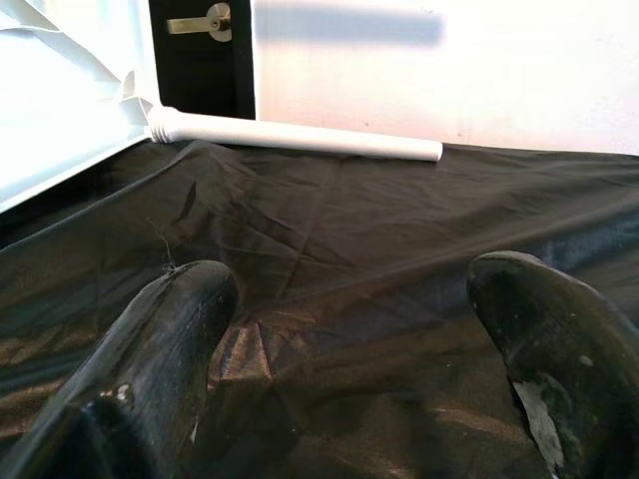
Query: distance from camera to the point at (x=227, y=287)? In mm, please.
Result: The point at (x=227, y=287) sits about 92 mm away.
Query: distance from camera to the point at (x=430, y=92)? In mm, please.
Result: The point at (x=430, y=92) sits about 620 mm away.
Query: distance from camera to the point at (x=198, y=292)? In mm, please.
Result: The point at (x=198, y=292) sits about 78 mm away.
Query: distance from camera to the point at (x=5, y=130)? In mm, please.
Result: The point at (x=5, y=130) sits about 320 mm away.
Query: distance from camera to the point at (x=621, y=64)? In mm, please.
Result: The point at (x=621, y=64) sits about 566 mm away.
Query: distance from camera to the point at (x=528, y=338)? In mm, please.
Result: The point at (x=528, y=338) sits about 77 mm away.
